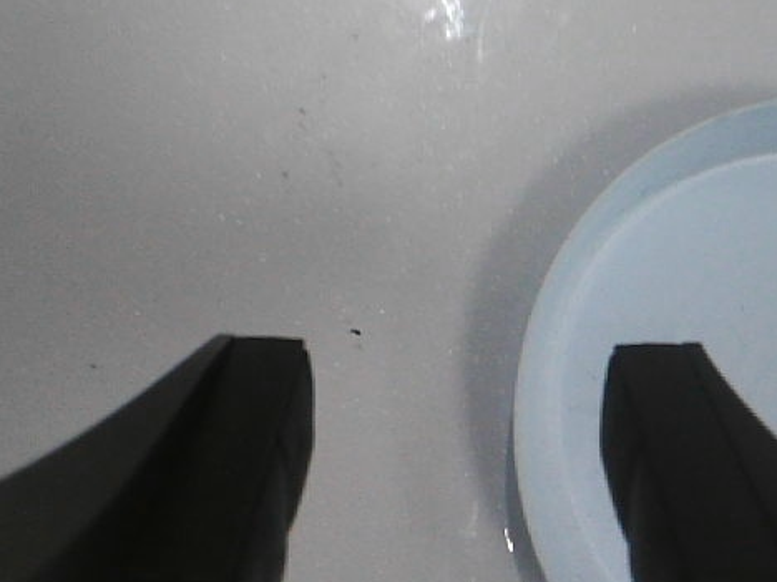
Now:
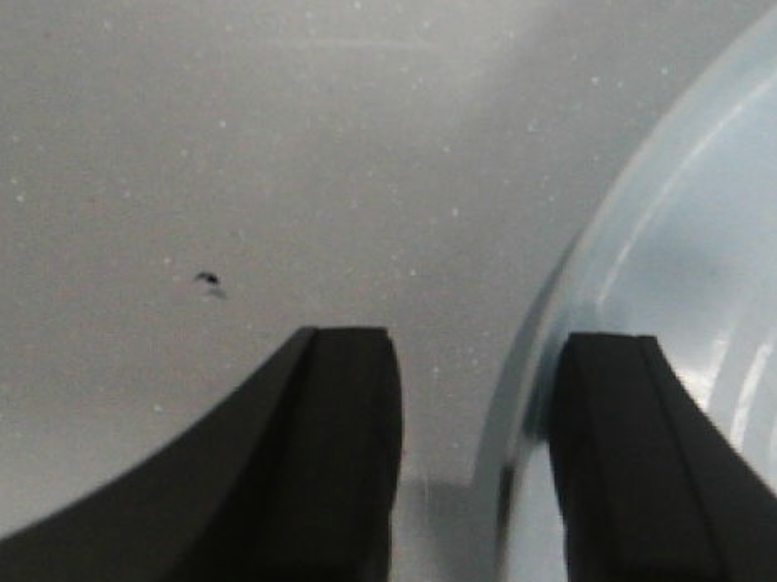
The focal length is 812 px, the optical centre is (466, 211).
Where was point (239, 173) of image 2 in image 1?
[360, 275]
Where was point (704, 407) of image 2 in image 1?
hidden
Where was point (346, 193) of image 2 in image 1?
[413, 282]
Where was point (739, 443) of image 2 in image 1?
hidden
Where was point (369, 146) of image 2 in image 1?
[423, 258]
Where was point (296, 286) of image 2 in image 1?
[389, 333]
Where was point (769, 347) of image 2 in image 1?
hidden
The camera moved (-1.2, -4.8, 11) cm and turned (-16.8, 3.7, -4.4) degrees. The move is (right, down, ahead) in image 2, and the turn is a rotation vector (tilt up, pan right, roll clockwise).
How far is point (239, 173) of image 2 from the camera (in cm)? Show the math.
In image 1: (360, 275)
Lens distortion: small
Without the rotation = (360, 275) rotated by (16.8, -3.7, 4.4) degrees = (308, 23)
Shift in y = 23 − 173 = -150 px
Pixels from centre = 23 − 211 = -188 px
Depth = (focal length × move down − pixels from centre × move ahead) / shift = (812 × (-4.8) − (-188) × 11) / (-150) = (-3897.6 − (-2068)) / (-150) = -1829.6 / (-150) = 12.2 cm
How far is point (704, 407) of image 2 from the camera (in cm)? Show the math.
In image 1: hidden, so can't triangulate
Depth by eye ≈ 13.5 cm
